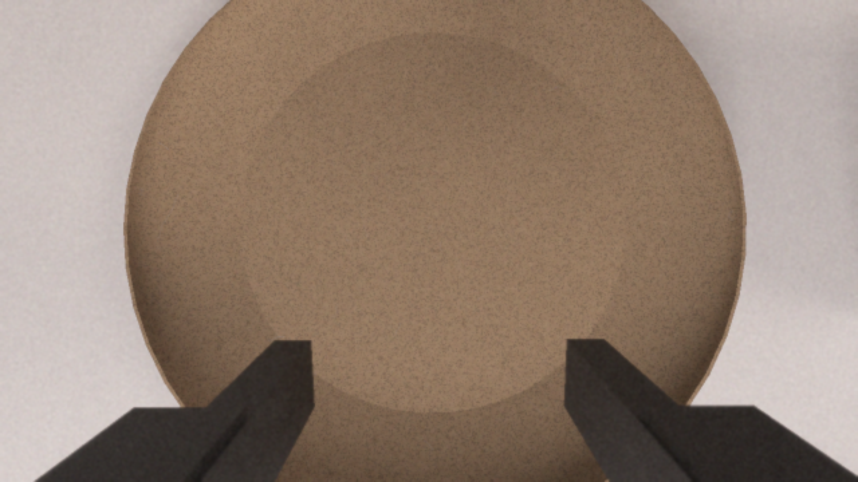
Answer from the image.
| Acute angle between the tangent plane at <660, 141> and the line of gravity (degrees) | 67 |
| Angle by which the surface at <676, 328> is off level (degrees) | 30 |
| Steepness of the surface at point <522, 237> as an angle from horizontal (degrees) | 0 |
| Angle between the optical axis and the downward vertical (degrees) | 7 |
